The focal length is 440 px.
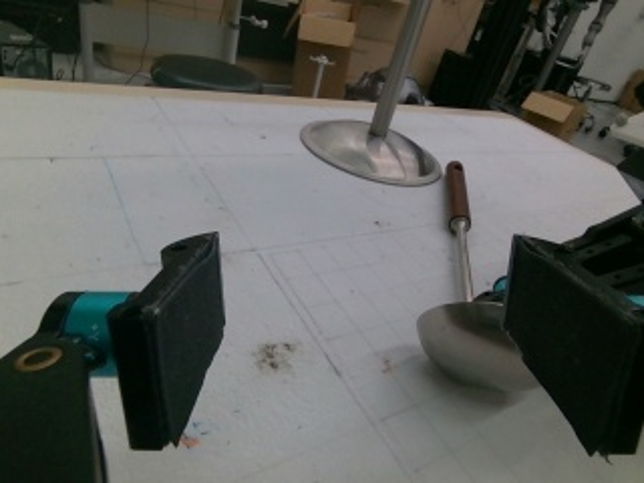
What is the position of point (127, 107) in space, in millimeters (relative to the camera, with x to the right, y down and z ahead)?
(-178, -123, 400)

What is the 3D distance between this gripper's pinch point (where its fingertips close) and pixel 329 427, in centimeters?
9.8

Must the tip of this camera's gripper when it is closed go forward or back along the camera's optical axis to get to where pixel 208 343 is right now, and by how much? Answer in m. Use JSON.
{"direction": "back", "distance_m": 0.024}

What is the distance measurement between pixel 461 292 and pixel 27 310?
0.239 m

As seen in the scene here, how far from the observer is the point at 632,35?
11.386ft

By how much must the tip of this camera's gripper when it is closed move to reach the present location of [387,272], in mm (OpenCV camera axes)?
(32, 13, 168)

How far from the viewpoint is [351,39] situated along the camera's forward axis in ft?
7.157

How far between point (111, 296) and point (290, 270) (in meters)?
0.183

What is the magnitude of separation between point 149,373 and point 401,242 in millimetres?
264

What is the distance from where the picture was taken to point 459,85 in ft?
9.585

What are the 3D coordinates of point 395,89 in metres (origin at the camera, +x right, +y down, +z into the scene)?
(0.070, -0.144, 0.414)

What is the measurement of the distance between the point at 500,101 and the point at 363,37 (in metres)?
1.354

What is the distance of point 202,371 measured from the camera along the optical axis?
0.086m

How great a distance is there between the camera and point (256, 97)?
513 mm

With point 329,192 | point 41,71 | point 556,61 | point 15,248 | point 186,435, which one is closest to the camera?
point 186,435

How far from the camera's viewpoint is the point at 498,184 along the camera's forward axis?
0.463 m

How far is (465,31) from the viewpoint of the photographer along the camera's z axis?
321.4cm

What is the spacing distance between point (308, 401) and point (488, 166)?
0.405m

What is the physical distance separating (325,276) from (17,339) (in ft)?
0.505

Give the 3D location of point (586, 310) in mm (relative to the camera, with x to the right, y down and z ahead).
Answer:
(47, 12, 76)

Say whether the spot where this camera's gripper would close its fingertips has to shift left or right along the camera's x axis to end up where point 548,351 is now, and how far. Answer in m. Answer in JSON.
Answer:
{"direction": "right", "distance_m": 0.036}

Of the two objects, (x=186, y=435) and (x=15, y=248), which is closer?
(x=186, y=435)

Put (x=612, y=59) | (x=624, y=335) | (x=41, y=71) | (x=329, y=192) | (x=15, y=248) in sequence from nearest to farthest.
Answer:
1. (x=624, y=335)
2. (x=15, y=248)
3. (x=329, y=192)
4. (x=41, y=71)
5. (x=612, y=59)

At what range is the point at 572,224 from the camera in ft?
1.384

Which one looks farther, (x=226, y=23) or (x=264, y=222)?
(x=226, y=23)

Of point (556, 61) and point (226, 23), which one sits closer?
point (226, 23)

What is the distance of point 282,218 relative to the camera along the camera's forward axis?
30.7cm
